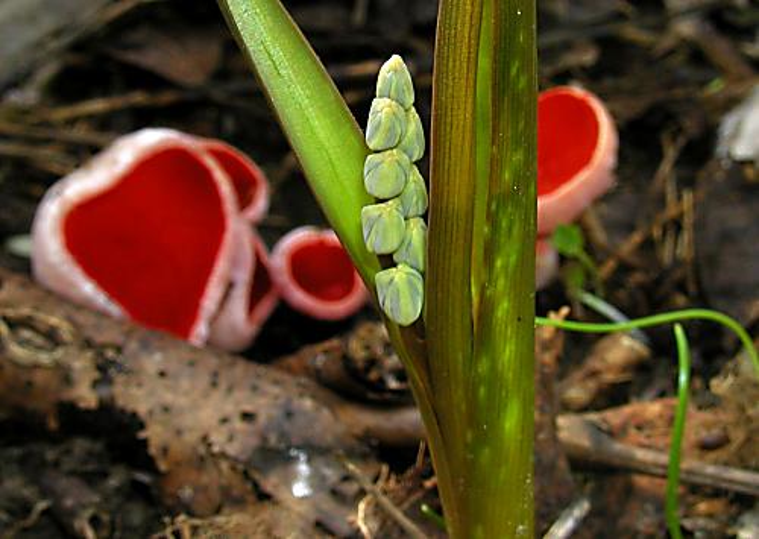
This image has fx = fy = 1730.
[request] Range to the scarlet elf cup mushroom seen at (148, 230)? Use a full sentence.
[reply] Relative to the camera, the scarlet elf cup mushroom seen at (148, 230) sits at a depth of 30.1 centimetres.
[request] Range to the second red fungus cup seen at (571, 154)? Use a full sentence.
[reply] Relative to the camera, the second red fungus cup seen at (571, 154) sits at a depth of 29.9 centimetres.
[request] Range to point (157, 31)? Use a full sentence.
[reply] Relative to the camera, point (157, 31) sits at a depth of 35.6 centimetres.
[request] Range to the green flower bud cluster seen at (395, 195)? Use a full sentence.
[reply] Relative to the camera, the green flower bud cluster seen at (395, 195) sits at a depth of 21.0 centimetres.
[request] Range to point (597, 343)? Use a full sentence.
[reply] Relative to the camera, point (597, 343) sits at a depth of 30.0 centimetres.
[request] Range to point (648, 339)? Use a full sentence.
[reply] Relative to the camera, point (648, 339) sits at a depth of 30.0 centimetres.
